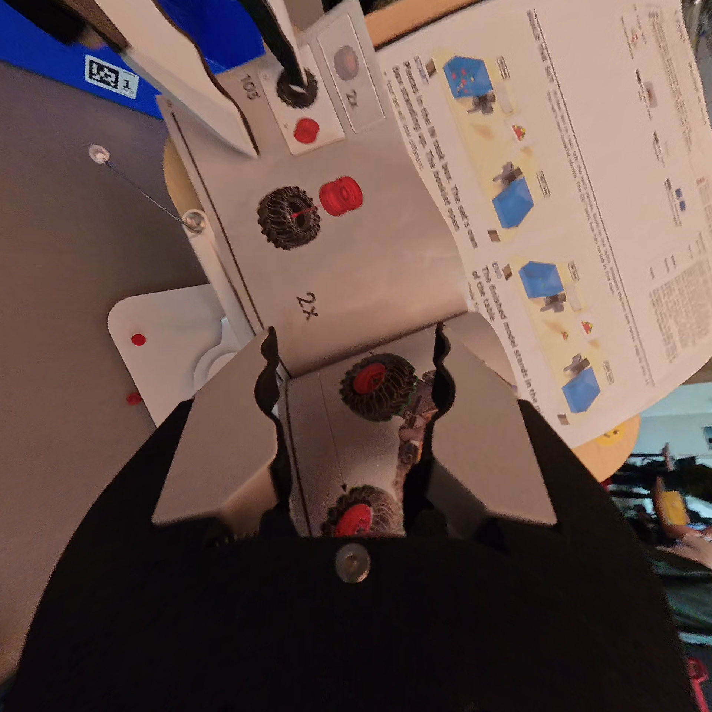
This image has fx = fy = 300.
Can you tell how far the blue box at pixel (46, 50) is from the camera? Around 26.2 cm.
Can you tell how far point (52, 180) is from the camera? Around 27.2 cm.
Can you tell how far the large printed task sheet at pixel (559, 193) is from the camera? Around 19.4 cm.
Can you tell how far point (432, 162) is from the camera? Around 18.7 cm.
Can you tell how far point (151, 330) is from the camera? Around 29.5 cm.
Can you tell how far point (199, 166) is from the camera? Around 17.5 cm.
